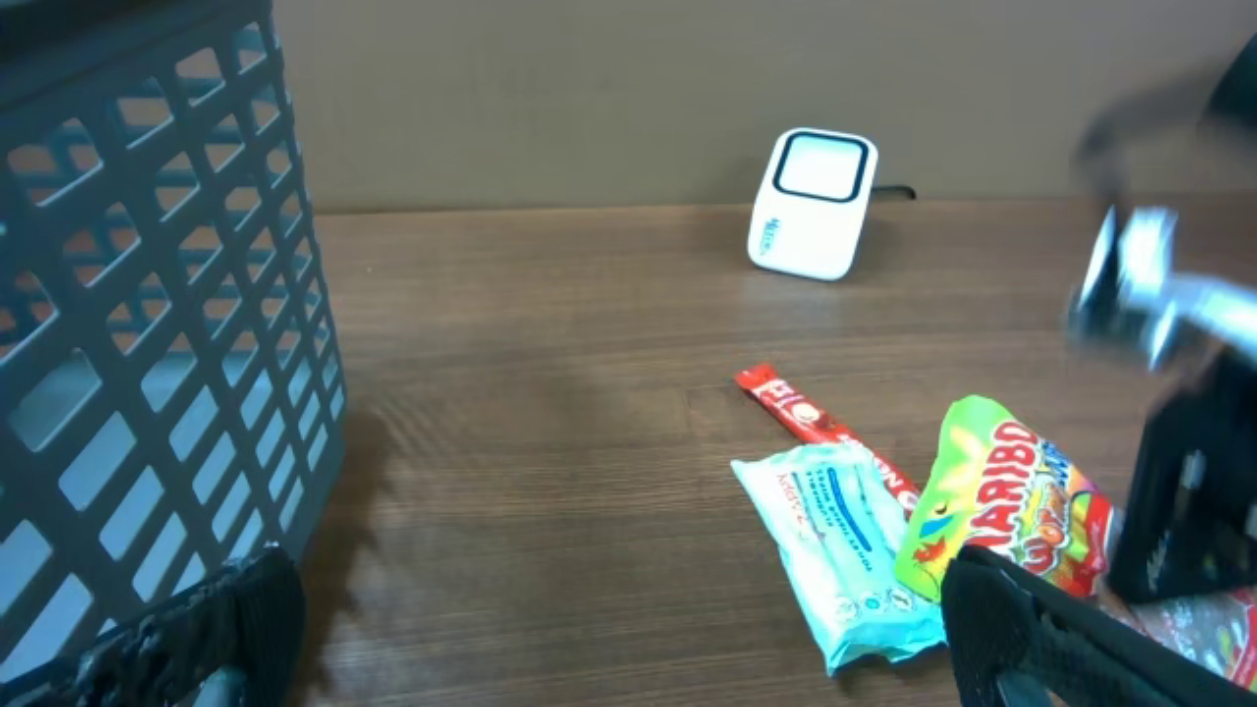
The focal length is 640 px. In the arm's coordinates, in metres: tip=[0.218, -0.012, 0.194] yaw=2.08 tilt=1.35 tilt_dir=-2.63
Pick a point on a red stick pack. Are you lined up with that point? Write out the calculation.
Red stick pack: pixel (814, 425)
Where the gripper would land if lowered straight down: below the image
Offset right in the image ≈ 0.117 m
Offset up in the image ≈ 0.232 m
Image right, in the arm's axes = (cos(yaw), sin(yaw)) = (cos(2.08), sin(2.08)) = (-0.487, 0.873)
Image up, in the arm's axes = (-sin(yaw), cos(yaw)) = (-0.873, -0.487)
Move = offset right * image right + offset up * image up = 0.117 * (-0.487, 0.873) + 0.232 * (-0.873, -0.487) = (-0.260, -0.011) m
New position = tip + move = (0.218, -0.012) + (-0.260, -0.011) = (-0.042, -0.023) m
Distance to move = sqrt((-0.260)^2 + (-0.011)^2) = 0.260 m
Lined up (within 0.02 m)? 0.260 >= 0.02, so no
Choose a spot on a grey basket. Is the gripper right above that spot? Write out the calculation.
Grey basket: pixel (171, 140)
Where the gripper would land if lowered straight down: below the image
Offset right in the image ≈ -0.143 m
Offset up in the image ≈ 0.140 m
Image right, in the arm's axes = (cos(yaw), sin(yaw)) = (cos(2.08), sin(2.08)) = (-0.487, 0.873)
Image up, in the arm's axes = (-sin(yaw), cos(yaw)) = (-0.873, -0.487)
Move = offset right * image right + offset up * image up = -0.143 * (-0.487, 0.873) + 0.140 * (-0.873, -0.487) = (-0.053, -0.193) m
New position = tip + move = (0.218, -0.012) + (-0.053, -0.193) = (0.165, -0.205) m
Distance to move = sqrt((-0.053)^2 + (-0.193)^2) = 0.200 m
Lined up (within 0.02 m)? 0.200 >= 0.02, so no
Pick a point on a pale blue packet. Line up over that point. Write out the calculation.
Pale blue packet: pixel (831, 513)
Where the gripper would land if lowered straight down: below the image
Offset right in the image ≈ 0.108 m
Offset up in the image ≈ 0.156 m
Image right, in the arm's axes = (cos(yaw), sin(yaw)) = (cos(2.08), sin(2.08)) = (-0.487, 0.873)
Image up, in the arm's axes = (-sin(yaw), cos(yaw)) = (-0.873, -0.487)
Move = offset right * image right + offset up * image up = 0.108 * (-0.487, 0.873) + 0.156 * (-0.873, -0.487) = (-0.189, 0.018) m
New position = tip + move = (0.218, -0.012) + (-0.189, 0.018) = (0.029, 0.006) m
Distance to move = sqrt((-0.189)^2 + 0.018^2) = 0.190 m
Lined up already (within 0.02 m)? 0.190 >= 0.02, so no
